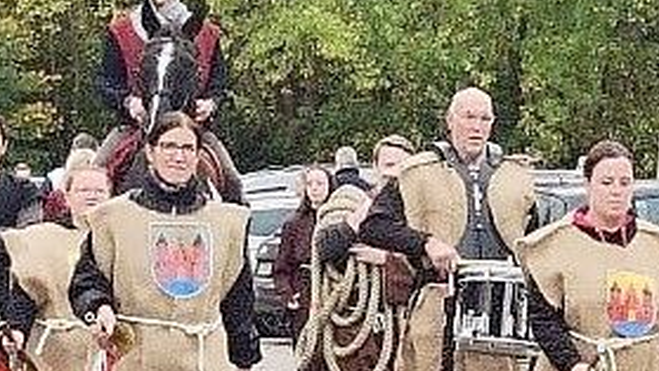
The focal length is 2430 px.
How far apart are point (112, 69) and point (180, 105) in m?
0.49

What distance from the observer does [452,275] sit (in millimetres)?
9801

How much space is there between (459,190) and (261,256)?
44.6 feet

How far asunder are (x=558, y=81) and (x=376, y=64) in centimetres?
422

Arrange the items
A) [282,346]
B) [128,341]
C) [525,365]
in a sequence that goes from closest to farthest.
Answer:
[128,341]
[525,365]
[282,346]

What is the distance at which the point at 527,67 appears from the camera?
46.9m

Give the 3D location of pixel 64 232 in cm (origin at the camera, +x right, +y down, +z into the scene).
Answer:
(-111, 20, 1020)

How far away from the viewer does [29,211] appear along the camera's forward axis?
11.0m

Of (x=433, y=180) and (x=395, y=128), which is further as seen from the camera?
(x=395, y=128)

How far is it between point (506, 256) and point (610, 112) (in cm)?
3953

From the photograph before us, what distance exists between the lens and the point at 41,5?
46.1 meters

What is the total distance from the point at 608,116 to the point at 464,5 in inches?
206

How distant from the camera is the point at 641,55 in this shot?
162ft

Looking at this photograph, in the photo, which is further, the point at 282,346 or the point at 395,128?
the point at 395,128

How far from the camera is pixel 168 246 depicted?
325 inches

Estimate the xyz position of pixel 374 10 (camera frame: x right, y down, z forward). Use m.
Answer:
(0.81, -3.15, 43.96)

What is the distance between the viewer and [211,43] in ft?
36.3

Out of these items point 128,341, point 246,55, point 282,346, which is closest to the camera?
point 128,341

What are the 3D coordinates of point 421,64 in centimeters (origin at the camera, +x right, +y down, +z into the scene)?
(171, -224, 4537)

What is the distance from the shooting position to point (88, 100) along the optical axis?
166ft

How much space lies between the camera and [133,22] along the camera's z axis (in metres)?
11.0

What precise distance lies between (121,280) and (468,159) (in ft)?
7.49

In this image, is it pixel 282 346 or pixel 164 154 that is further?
pixel 282 346
